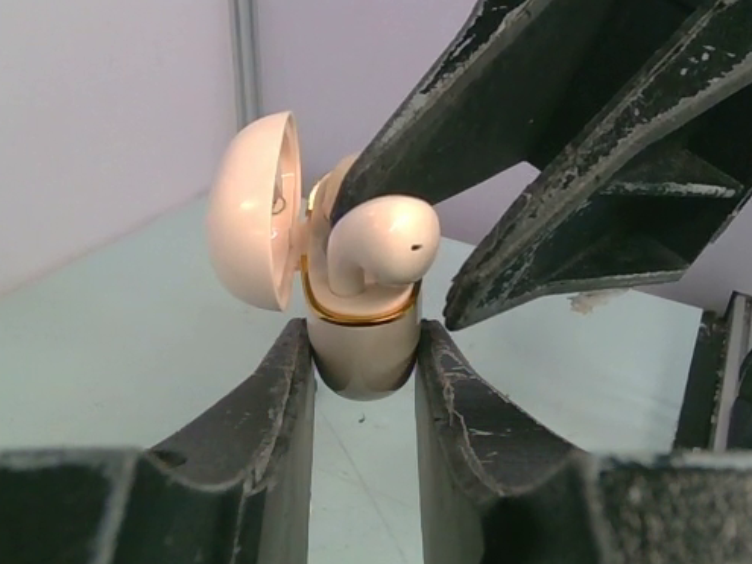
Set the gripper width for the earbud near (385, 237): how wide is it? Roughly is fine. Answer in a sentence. The real width of the earbud near (385, 237) is roughly 2 cm.
